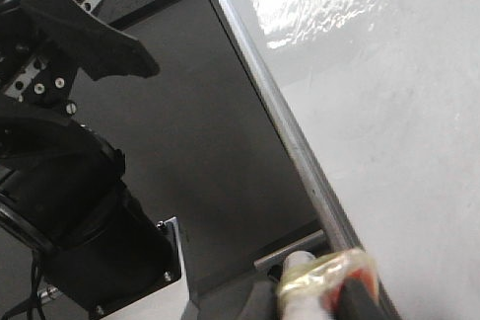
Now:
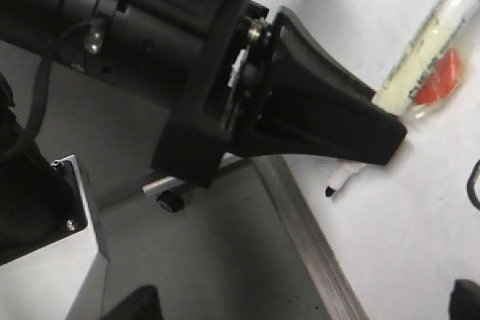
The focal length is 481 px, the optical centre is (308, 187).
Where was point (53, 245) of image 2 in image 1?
[153, 294]
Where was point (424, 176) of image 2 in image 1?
[452, 187]
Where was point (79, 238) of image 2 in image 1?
[174, 288]
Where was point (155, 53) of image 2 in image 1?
moved
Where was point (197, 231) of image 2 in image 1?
hidden
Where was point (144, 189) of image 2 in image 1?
[255, 263]
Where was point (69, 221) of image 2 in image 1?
[166, 273]
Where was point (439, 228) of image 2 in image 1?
[468, 235]
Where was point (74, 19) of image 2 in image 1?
moved
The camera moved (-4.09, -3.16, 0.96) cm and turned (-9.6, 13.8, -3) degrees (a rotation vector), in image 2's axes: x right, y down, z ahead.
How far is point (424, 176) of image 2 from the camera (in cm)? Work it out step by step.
Match in image 1: (452, 187)
Lens distortion: small
Corrected for the turn = (452, 187) rotated by (9.6, -13.8, 3) degrees = (335, 111)
Shift in x = 335 - 424 = -89 px
Pixels from centre = 335 - 308 = 27 px
Depth = (focal length * move right - pixels from centre * move ahead) / shift = (481 * (-4.09) - 27 * 0.96) / (-89) = (-1967.29 - 25.92) / (-89) = -1993.21 / (-89) = 22.4 cm
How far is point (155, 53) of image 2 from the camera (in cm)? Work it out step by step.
Match in image 1: it moved, so can't triangulate
Depth: about 18.3 cm
